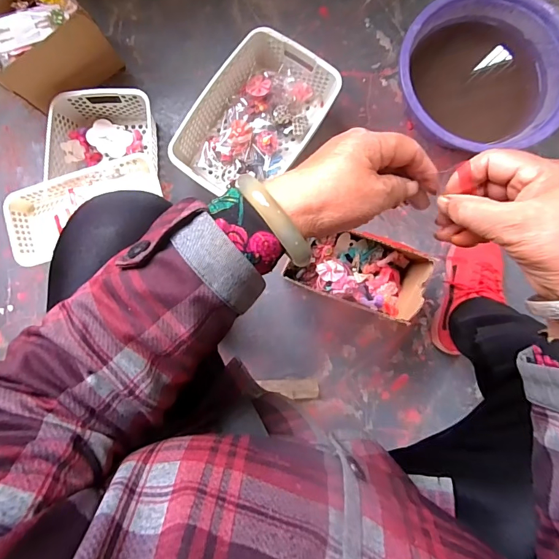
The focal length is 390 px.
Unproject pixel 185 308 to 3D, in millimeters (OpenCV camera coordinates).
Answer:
(-61, 16, 244)

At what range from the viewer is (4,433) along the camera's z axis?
0.210 meters

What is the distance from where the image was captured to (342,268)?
667 mm

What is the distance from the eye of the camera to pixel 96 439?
246 millimetres

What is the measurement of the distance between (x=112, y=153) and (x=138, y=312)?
617 millimetres

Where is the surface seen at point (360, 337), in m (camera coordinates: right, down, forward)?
(0.145, 0.100, 0.781)

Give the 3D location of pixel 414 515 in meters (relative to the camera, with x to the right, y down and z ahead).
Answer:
(0.078, 0.139, 0.268)

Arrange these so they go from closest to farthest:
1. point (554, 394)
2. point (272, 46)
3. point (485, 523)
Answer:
1. point (554, 394)
2. point (485, 523)
3. point (272, 46)

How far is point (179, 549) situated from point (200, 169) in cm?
65.7

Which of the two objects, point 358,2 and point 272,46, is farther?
point 358,2

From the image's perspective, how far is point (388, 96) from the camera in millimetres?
766

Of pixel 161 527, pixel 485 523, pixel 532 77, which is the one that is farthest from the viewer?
pixel 532 77

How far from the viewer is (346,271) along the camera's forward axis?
0.674 metres

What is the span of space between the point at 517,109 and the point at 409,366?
1.683 feet

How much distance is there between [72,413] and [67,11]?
26.46 inches

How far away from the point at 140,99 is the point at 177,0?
0.273 meters

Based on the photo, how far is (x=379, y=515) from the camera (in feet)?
0.822

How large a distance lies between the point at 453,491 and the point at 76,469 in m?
0.317

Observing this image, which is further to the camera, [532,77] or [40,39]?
[532,77]

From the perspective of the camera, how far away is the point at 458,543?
26.5cm

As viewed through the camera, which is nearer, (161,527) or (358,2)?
(161,527)

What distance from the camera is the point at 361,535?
9.14 inches

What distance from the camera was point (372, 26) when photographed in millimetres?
773
